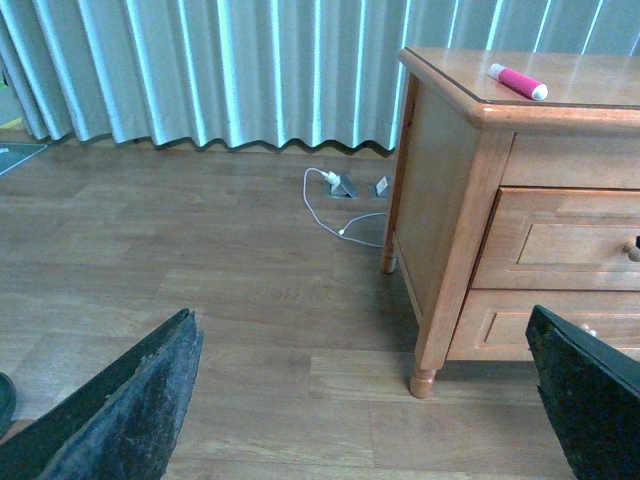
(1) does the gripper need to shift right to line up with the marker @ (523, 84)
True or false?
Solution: True
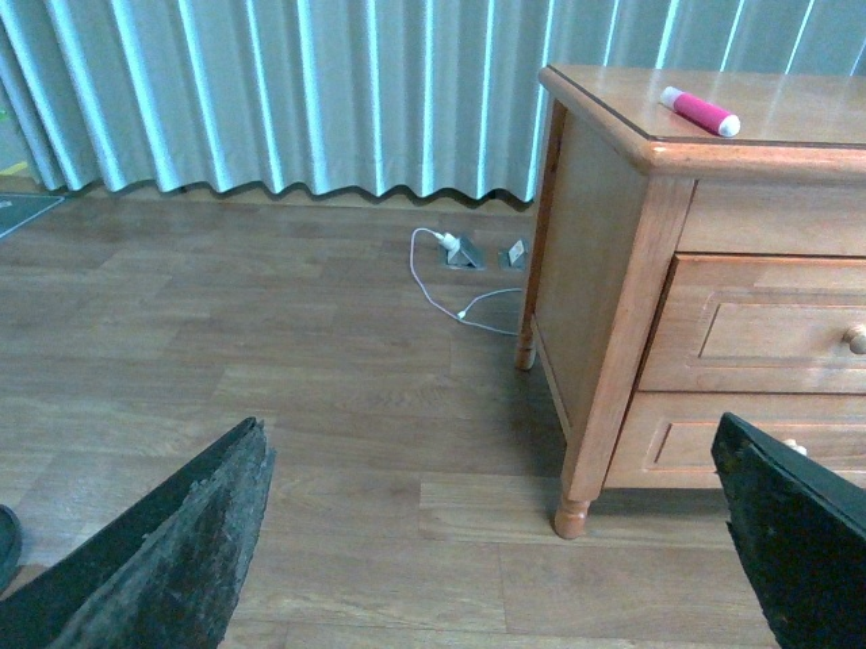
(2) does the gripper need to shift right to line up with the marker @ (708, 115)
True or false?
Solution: True
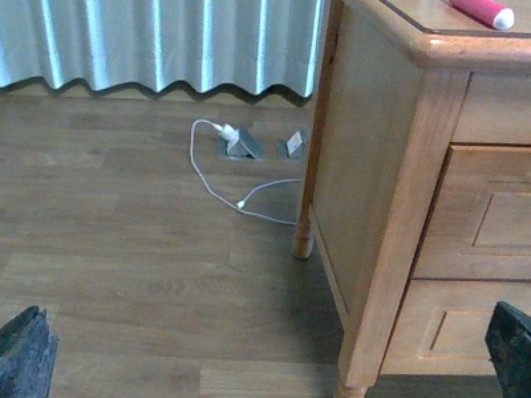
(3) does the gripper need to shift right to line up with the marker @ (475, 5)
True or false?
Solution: True
